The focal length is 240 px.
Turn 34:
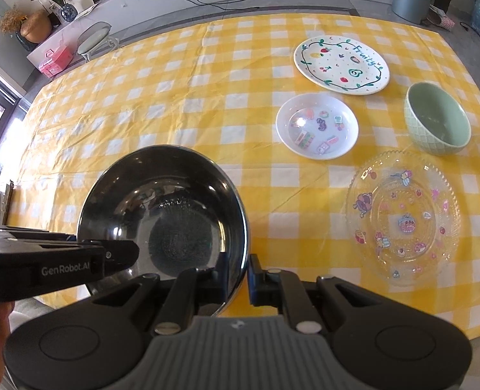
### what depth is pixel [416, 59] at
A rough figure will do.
293mm

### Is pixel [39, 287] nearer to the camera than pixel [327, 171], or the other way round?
pixel [39, 287]

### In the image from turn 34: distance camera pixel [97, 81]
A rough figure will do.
434mm

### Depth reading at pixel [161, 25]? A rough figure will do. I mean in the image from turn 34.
1252mm

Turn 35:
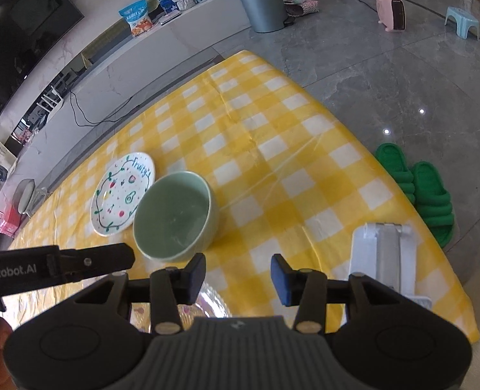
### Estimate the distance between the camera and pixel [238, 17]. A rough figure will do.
1272mm

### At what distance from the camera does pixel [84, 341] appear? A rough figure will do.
42mm

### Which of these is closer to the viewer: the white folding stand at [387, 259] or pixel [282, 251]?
the white folding stand at [387, 259]

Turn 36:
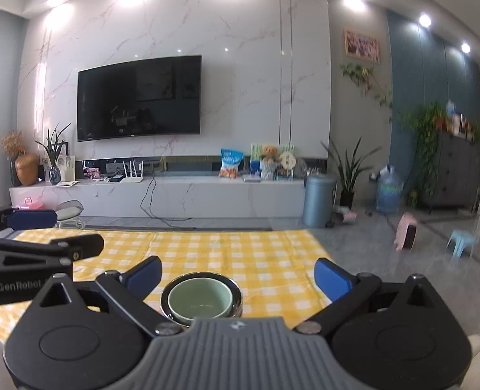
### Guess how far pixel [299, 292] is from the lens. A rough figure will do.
520mm

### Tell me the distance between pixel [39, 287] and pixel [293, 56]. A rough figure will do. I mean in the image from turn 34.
404mm

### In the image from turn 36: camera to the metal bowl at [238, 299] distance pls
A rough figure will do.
342mm

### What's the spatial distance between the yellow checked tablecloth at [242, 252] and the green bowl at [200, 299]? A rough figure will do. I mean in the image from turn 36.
343mm

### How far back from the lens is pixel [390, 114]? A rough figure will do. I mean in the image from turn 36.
2109mm

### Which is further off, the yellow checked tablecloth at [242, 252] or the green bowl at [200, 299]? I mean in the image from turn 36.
the yellow checked tablecloth

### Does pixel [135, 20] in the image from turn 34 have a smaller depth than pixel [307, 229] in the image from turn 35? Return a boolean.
false

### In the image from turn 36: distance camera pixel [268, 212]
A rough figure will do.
2039mm

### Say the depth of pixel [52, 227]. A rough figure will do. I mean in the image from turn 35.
421mm

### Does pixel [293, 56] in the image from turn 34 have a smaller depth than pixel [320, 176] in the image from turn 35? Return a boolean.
false

